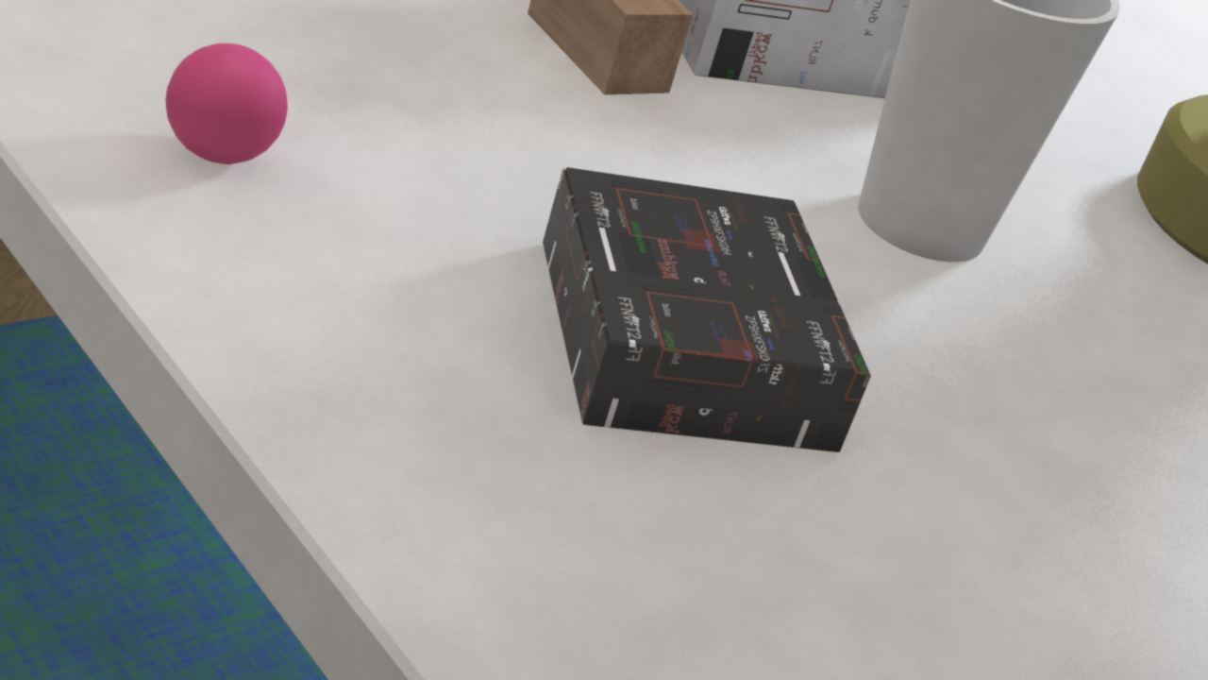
Distance from camera to the ball near <226, 103>: does it exceed 49 inches? Nope
Between the ball near <226, 103> and the box near <699, 314>, how far is it? Roughly is fine. About 6 inches, straight-line.
How far off is the box near <699, 314> from whoever took this picture? Roughly is fine. Its depth is about 20 inches.
